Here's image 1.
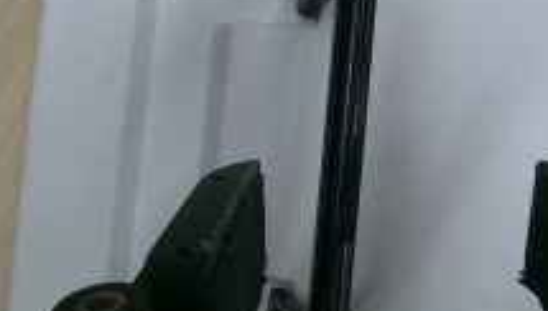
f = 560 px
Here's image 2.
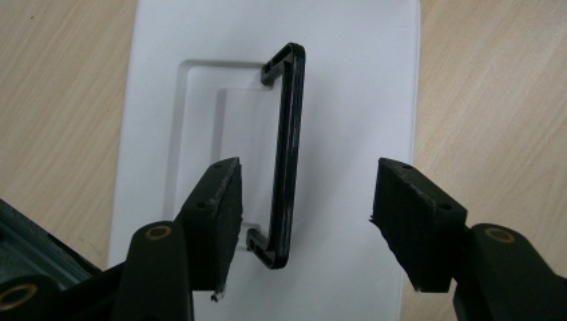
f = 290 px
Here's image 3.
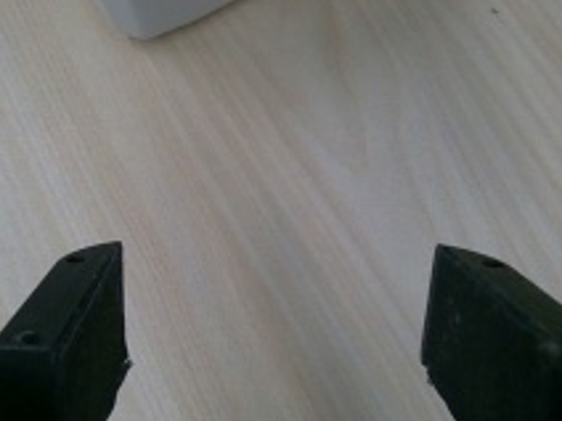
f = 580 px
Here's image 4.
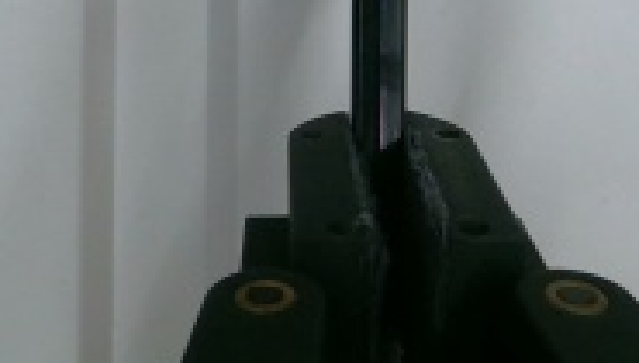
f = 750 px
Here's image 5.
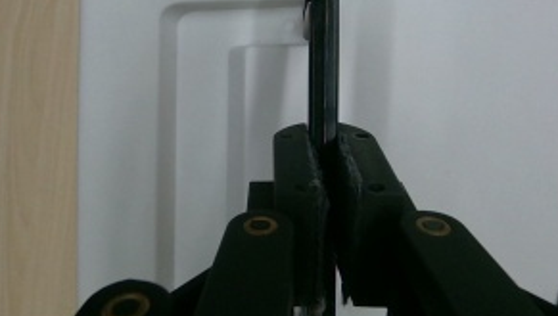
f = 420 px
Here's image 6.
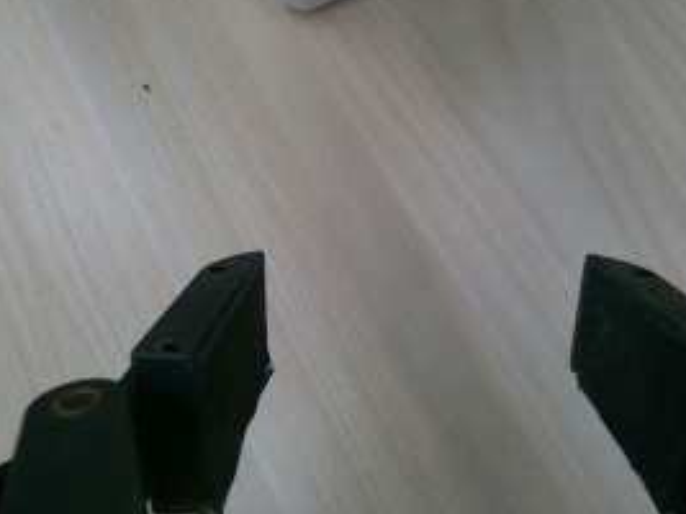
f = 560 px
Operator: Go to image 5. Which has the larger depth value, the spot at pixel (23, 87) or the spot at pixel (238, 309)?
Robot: the spot at pixel (23, 87)
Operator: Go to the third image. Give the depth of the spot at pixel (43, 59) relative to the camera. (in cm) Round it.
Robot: 20 cm
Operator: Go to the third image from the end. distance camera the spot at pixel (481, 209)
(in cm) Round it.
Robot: 8 cm
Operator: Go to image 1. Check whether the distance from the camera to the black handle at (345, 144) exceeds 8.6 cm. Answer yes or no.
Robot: yes
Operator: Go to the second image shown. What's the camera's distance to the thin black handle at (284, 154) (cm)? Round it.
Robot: 13 cm
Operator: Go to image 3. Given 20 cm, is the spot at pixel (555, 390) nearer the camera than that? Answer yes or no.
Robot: yes
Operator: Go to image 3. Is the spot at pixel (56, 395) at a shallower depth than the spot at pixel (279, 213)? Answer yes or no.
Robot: yes
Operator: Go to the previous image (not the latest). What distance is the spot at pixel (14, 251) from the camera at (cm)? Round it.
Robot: 34 cm
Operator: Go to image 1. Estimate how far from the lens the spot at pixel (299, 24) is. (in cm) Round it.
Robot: 18 cm
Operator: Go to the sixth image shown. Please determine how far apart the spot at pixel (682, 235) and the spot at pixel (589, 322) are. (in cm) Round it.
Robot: 11 cm
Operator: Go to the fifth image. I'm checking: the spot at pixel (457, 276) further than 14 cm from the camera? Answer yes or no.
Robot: no
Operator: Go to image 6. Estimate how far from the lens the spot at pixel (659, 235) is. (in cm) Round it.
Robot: 18 cm
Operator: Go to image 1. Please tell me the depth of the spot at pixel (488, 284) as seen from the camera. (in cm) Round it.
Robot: 16 cm
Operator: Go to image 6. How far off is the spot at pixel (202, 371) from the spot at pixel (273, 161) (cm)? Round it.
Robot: 13 cm
